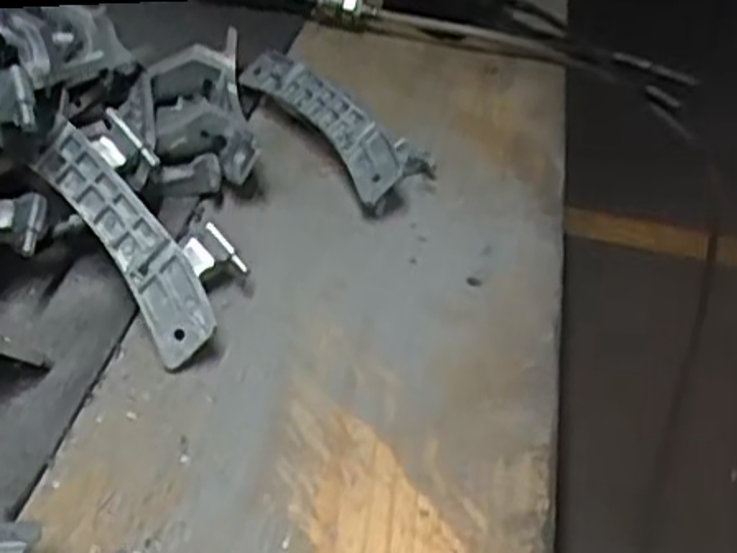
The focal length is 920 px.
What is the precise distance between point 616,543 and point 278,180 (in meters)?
1.224

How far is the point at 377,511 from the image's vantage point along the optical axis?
1.170 feet

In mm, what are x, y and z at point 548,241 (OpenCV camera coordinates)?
(99, -19, 510)

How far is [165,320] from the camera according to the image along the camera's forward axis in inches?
15.94

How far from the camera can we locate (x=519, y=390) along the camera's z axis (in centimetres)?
41.9

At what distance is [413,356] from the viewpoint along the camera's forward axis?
17.03 inches

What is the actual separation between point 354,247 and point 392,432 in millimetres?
132

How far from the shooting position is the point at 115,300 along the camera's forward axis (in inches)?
16.84

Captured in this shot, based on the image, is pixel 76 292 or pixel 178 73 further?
pixel 178 73

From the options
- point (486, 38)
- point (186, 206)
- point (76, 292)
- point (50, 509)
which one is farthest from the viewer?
point (486, 38)

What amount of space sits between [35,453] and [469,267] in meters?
0.237

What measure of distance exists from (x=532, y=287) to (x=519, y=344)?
1.71 inches

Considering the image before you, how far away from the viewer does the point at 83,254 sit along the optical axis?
17.93 inches

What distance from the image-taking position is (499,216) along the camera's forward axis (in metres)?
0.526

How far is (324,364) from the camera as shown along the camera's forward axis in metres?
0.420

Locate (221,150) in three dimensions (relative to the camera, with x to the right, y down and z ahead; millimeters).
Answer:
(-85, -72, 527)

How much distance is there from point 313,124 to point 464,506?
0.930 ft

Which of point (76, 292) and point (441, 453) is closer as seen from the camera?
point (441, 453)

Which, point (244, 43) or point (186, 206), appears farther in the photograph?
point (244, 43)

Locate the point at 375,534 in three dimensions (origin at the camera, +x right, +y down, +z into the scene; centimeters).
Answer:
(0.3, 9.7, 34.9)

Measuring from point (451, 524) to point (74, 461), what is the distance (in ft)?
0.487

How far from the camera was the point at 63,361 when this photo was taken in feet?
1.299

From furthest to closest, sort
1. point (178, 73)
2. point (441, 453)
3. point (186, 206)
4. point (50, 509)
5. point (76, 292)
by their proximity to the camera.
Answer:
1. point (178, 73)
2. point (186, 206)
3. point (76, 292)
4. point (441, 453)
5. point (50, 509)
